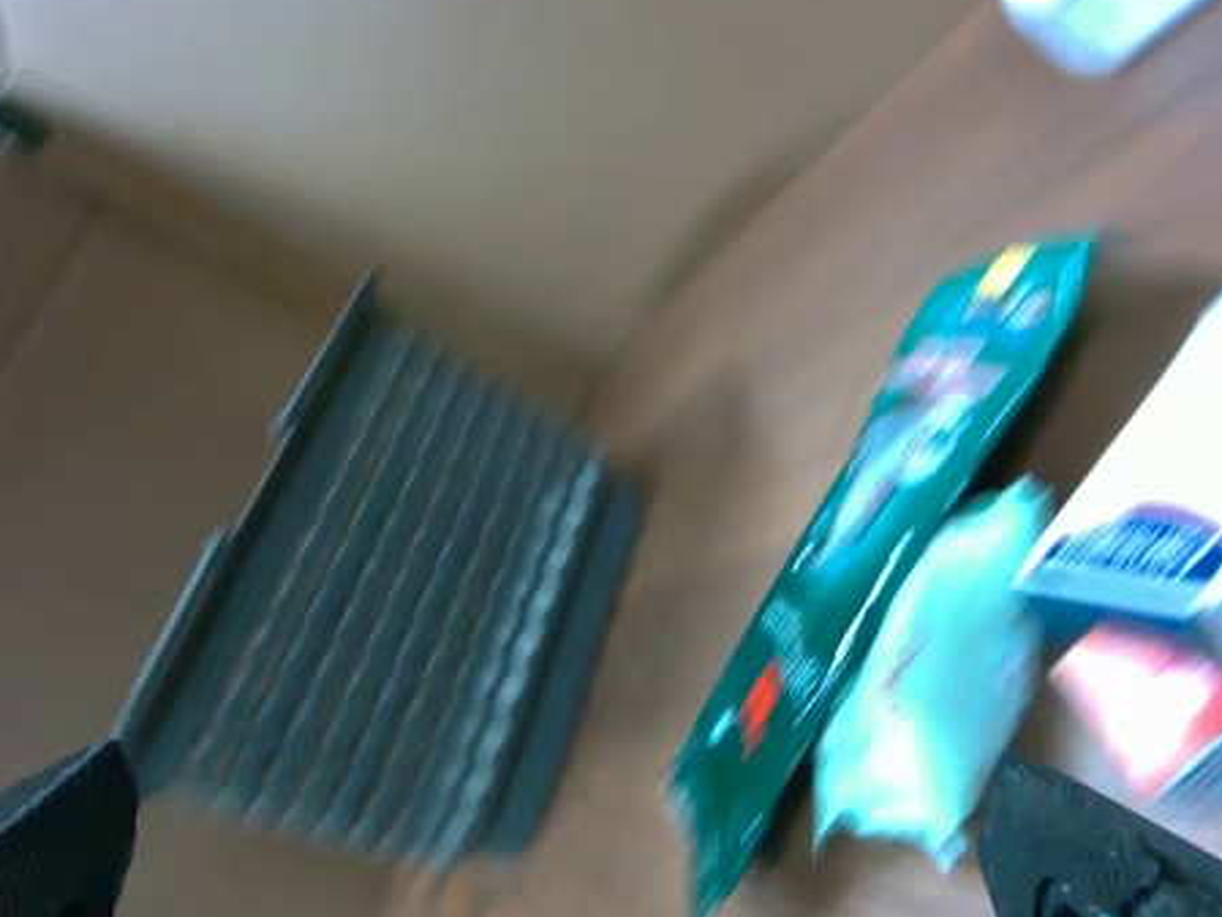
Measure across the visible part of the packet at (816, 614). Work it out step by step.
Real size ≈ 29.3 cm
Opposite edges: (686, 832), (1039, 244)
Size in the image = √((1039 - 686)² + (832 - 244)²) = 686 px
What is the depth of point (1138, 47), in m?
0.39
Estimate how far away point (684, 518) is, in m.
0.64
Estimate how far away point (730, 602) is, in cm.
50.7
